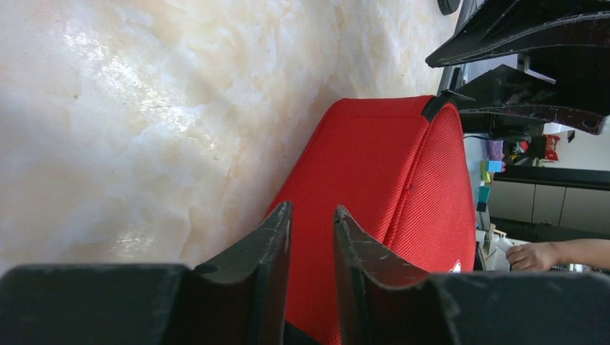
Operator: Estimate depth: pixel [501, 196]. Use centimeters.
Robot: 434 centimeters
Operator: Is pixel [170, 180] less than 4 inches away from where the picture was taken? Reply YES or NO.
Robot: NO
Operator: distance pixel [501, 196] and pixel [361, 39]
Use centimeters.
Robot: 485 centimeters
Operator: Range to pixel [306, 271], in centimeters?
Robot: 16 centimeters
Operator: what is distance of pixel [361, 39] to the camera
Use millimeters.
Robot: 305 millimeters
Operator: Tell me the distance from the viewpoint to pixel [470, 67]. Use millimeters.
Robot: 671 millimeters
